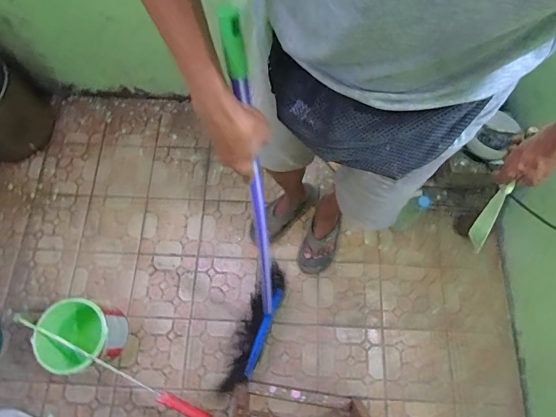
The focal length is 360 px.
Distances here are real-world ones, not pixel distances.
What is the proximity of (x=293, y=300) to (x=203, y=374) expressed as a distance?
352mm

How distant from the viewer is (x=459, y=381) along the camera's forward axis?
107.3 cm

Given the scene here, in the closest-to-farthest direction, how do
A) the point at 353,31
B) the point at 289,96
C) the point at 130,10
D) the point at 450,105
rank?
1. the point at 353,31
2. the point at 450,105
3. the point at 289,96
4. the point at 130,10

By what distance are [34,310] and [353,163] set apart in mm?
1210

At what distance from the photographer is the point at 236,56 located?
360 millimetres

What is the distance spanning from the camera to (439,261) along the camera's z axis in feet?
3.912

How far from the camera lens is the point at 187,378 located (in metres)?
1.085

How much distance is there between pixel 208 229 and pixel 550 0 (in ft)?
3.684

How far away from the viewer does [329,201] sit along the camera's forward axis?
116.7cm

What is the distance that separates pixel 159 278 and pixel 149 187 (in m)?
0.333

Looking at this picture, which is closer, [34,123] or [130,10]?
[130,10]

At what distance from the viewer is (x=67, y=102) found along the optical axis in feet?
4.575

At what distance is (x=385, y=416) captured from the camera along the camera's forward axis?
1046mm

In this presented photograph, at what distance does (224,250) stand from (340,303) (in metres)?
0.420

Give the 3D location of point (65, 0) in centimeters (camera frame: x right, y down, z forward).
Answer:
(-57.2, -55.9, 96.8)

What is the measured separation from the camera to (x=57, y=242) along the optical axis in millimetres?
1226

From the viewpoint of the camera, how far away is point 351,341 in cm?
111.4

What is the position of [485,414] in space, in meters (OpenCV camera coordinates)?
(0.603, 0.600, 1.043)

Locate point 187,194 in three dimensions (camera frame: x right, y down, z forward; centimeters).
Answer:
(-32.2, -4.9, 127.5)

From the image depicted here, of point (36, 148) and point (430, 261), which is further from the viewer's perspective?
point (36, 148)

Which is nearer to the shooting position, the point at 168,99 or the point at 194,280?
the point at 194,280

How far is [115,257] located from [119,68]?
62.9cm

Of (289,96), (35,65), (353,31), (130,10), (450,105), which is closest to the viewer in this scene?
(353,31)
